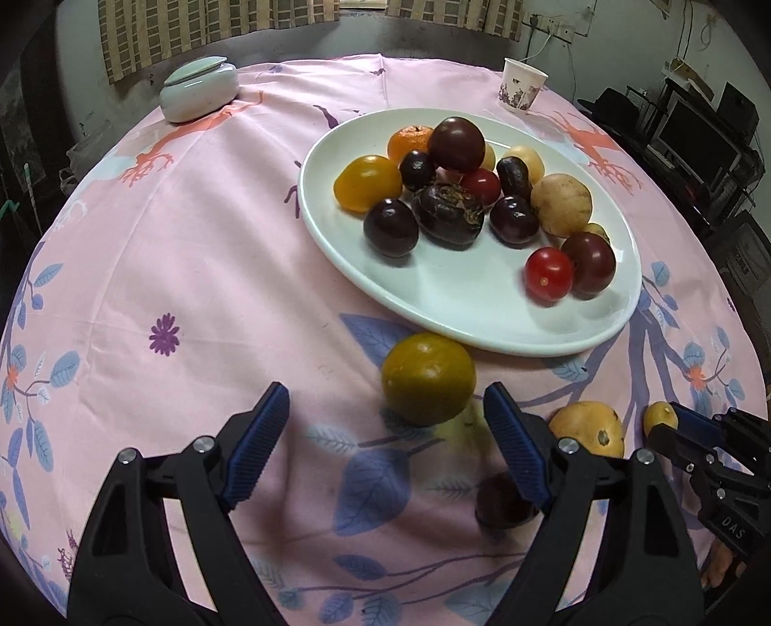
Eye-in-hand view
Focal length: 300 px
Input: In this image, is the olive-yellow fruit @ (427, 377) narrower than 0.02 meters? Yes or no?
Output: no
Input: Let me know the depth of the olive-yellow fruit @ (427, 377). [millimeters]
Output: approximately 109 millimeters
